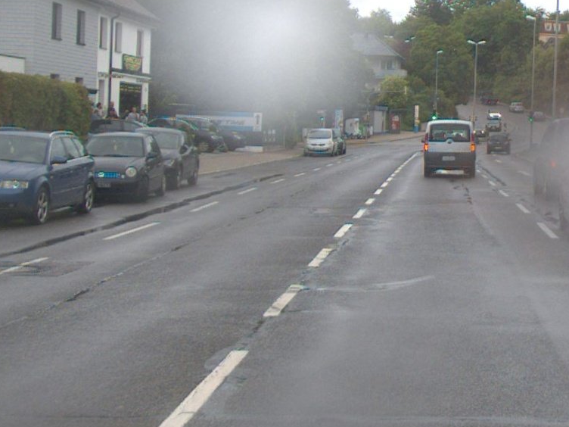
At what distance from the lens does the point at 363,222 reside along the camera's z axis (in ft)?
67.7

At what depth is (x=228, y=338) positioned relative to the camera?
30.4 ft

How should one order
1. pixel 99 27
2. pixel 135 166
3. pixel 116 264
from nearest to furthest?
pixel 116 264 < pixel 135 166 < pixel 99 27

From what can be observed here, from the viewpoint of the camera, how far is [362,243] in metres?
17.0

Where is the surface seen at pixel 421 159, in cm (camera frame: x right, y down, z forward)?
(452, -171, 4061)

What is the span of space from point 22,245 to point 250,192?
13.9 m

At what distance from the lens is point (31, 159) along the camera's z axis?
23.3 m

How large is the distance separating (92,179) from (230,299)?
40.8 ft

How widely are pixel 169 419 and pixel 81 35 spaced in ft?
168

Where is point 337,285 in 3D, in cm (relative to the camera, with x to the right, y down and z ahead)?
(53, 68, 1231)

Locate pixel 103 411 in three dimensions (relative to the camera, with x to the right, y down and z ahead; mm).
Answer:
(-972, 1022, 6978)

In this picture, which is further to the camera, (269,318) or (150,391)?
(269,318)

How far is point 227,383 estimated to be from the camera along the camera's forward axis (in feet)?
25.1

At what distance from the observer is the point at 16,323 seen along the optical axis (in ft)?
33.7

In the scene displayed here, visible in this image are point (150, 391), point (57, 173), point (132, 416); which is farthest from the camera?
point (57, 173)

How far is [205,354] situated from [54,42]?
45002 mm

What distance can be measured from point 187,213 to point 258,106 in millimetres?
49071

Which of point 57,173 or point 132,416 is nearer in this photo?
point 132,416

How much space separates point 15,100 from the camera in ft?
97.9

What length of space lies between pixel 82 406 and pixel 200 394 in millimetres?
663

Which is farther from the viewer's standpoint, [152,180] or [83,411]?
[152,180]

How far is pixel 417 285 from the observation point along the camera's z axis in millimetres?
12324

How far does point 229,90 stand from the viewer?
7357 centimetres
